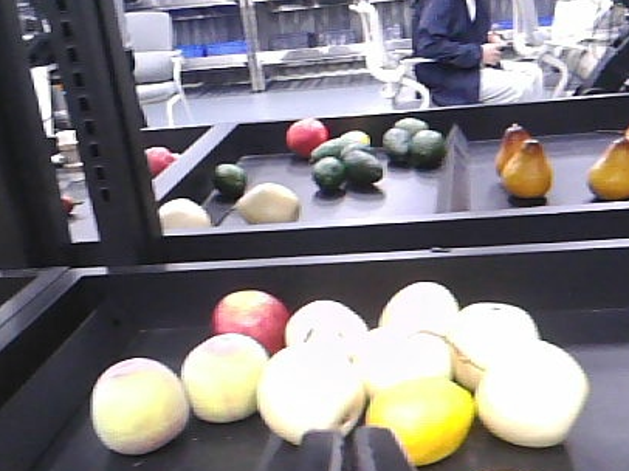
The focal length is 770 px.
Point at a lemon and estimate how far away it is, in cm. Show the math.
Pixel: (429, 411)
Endpoints: (392, 384), (459, 444)
Apparent size = √((459 − 392)² + (444 − 384)²) = 90 px
Physical size ≈ 6.7 cm
Distance = focal length × physical size ÷ apparent size = 770 × 6.7 ÷ 90 = 57.3 cm
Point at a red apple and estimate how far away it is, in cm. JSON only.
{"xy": [254, 313], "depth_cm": 73.6}
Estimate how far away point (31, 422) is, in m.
0.66
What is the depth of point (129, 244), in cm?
87.4
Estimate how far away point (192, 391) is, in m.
0.65
